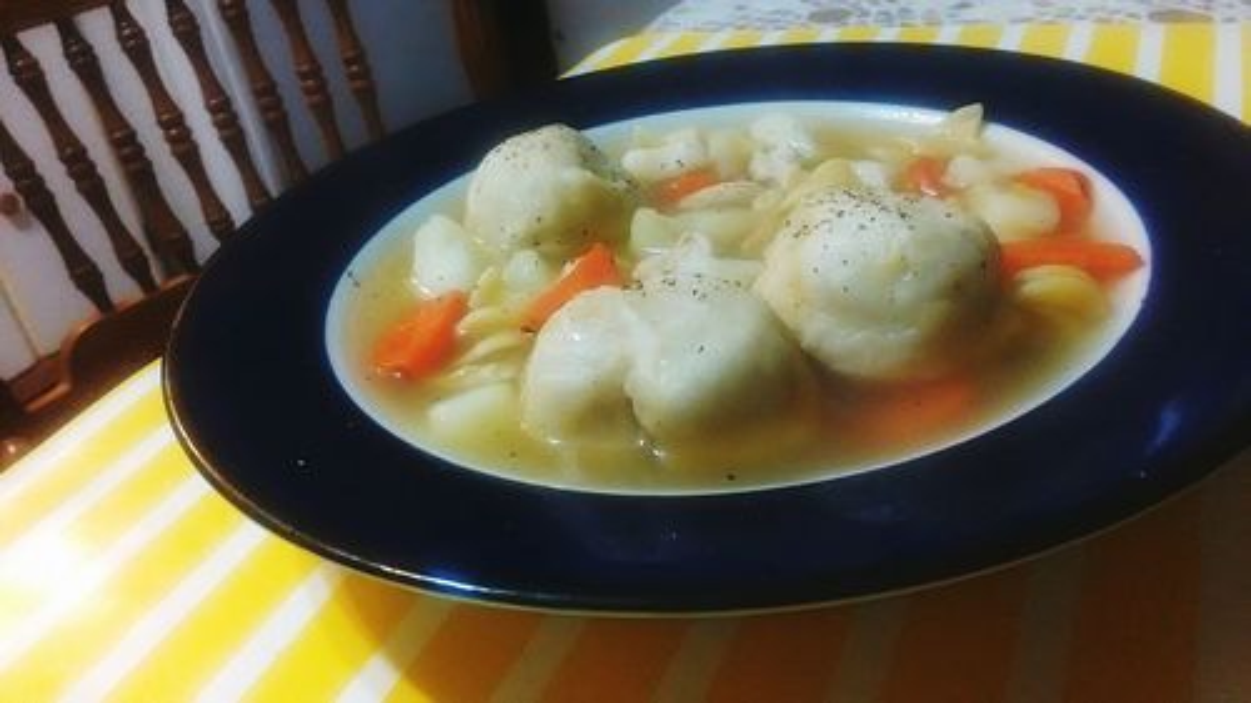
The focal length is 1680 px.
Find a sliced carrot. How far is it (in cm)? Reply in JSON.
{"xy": [1069, 256], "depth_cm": 35.2}
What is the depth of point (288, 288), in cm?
37.8
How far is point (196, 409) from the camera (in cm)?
32.4
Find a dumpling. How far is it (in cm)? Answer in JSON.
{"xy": [661, 354], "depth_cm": 31.7}
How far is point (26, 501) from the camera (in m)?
0.365
